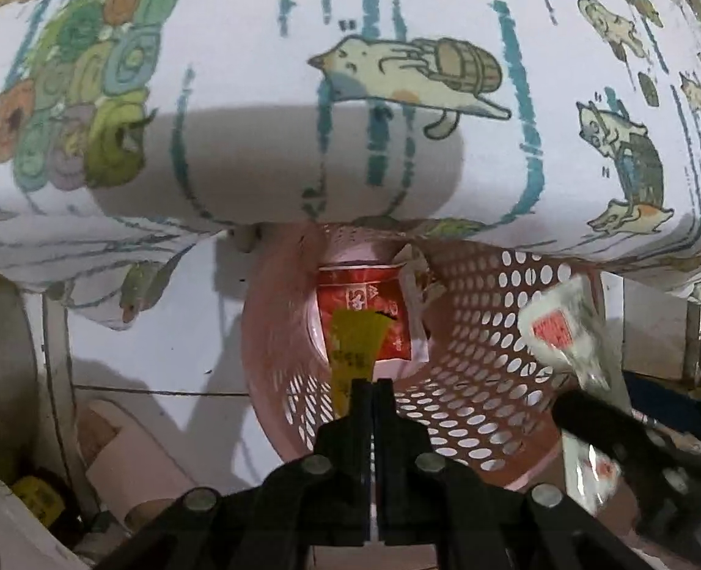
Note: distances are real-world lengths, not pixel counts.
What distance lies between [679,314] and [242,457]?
0.624m

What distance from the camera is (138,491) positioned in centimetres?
31.1

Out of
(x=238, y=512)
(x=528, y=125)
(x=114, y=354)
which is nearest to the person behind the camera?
(x=238, y=512)

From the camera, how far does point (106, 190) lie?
7.5 centimetres

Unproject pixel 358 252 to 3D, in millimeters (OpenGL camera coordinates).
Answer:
(8, 35, -398)

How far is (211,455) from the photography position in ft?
1.275

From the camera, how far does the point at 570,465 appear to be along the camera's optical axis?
125 mm

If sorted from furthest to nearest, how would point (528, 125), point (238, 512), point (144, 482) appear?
point (144, 482) → point (528, 125) → point (238, 512)

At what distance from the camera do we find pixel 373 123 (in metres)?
0.082

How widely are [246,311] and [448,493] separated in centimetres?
14.3

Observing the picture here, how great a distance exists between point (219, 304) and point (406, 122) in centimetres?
35.2

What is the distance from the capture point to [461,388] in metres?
0.351

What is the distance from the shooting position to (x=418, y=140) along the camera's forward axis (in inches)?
3.28

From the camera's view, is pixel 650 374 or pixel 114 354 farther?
pixel 650 374

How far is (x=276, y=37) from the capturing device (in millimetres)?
78

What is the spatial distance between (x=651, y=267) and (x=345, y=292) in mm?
286

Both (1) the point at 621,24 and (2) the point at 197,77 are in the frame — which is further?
(1) the point at 621,24

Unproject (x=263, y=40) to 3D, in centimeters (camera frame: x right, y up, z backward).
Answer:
(-2.2, 6.1, -7.7)

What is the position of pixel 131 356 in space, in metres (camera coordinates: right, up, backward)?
(-0.254, -0.081, -0.374)

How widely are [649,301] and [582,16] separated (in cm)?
52.7

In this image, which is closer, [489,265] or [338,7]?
[338,7]

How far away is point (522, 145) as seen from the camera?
89 millimetres

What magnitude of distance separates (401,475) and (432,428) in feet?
0.845
